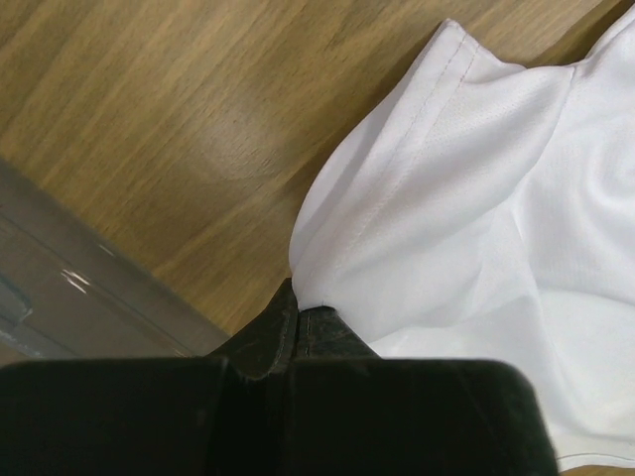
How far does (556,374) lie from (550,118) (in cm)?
16.6

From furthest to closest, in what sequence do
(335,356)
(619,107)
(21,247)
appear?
(21,247) > (619,107) > (335,356)

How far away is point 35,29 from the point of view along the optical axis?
14.4 cm

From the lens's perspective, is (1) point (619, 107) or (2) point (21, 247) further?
(2) point (21, 247)

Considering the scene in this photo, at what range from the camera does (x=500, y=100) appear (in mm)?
152

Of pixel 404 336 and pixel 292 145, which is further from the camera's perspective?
pixel 404 336

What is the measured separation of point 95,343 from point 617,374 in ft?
1.04

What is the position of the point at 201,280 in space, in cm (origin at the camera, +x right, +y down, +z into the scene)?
(-6.1, 1.9, 19.9)

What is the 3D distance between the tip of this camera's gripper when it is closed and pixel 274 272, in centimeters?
5.1

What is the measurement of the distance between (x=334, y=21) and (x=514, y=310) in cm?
17.1

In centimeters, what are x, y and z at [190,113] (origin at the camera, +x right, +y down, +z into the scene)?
(-5.3, -5.4, 15.9)

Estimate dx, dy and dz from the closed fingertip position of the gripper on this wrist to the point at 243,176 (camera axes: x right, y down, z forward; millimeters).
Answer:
(-28, -46, 23)

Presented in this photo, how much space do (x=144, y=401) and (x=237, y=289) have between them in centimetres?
17.2

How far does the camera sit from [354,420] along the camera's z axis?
0.104 feet

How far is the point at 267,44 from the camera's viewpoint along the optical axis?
0.15 meters

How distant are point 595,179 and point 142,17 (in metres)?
0.20

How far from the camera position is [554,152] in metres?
0.17

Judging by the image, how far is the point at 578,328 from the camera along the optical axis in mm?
223

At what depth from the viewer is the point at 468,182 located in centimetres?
15.8

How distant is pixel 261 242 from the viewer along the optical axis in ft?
0.62

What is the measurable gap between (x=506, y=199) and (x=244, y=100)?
12.4 cm

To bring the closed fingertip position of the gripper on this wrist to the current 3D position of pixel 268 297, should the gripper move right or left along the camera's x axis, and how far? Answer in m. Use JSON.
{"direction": "left", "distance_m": 0.021}

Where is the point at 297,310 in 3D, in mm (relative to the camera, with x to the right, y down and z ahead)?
(-6, 19, 108)

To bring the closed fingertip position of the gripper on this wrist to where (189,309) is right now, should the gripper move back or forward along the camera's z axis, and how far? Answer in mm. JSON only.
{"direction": "forward", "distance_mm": 57}

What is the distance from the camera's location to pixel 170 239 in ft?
0.61

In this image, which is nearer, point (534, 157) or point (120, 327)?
point (534, 157)

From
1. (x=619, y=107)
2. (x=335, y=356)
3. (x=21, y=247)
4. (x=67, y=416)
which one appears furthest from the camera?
(x=21, y=247)
